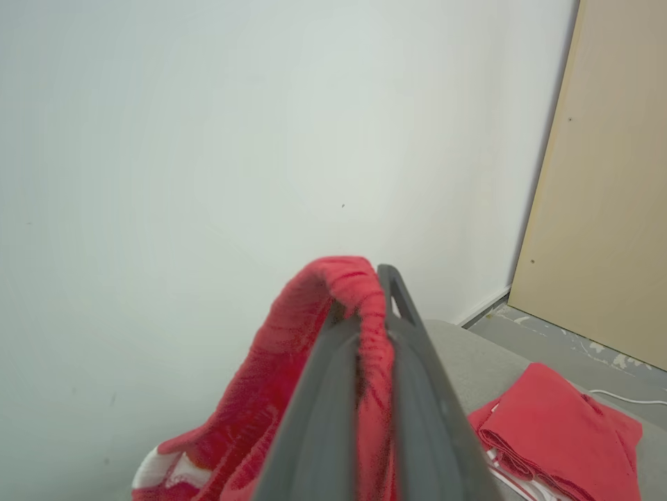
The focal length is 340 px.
1. In this picture, how far from the camera is the spot at [249, 228]?
about 20.4 inches
2. What's the distance from my viewpoint to the spot at [600, 293]?
about 40.4 inches
3. Please determine whether the spot at [11, 65] is closer to the camera than the spot at [51, 264].
yes
4. For the log: distance between the spot at [600, 293] and the spot at [646, 467]?
about 33.9 inches
5. Estimate the distance between the camera and the spot at [30, 236].
about 14.0 inches
6. Estimate depth: the spot at [641, 458].
about 13.9 inches
